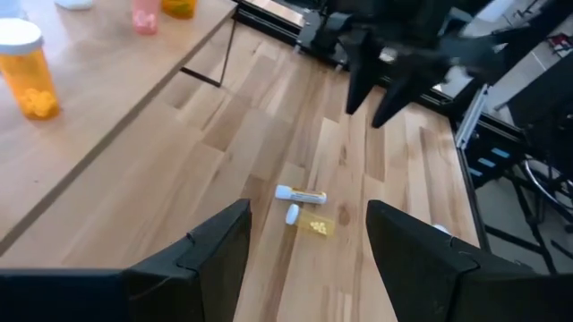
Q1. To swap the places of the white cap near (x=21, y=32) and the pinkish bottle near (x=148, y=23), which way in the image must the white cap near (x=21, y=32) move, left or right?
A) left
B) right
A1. B)

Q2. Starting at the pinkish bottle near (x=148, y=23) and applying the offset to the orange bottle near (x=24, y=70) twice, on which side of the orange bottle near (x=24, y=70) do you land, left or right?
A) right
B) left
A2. B)

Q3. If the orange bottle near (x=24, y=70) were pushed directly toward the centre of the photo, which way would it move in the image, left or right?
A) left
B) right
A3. B)

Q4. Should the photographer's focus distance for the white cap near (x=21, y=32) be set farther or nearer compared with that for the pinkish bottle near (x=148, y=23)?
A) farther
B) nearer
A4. B)

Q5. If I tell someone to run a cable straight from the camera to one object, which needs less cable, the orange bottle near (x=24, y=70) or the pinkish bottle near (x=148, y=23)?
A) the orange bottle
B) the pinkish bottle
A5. A)

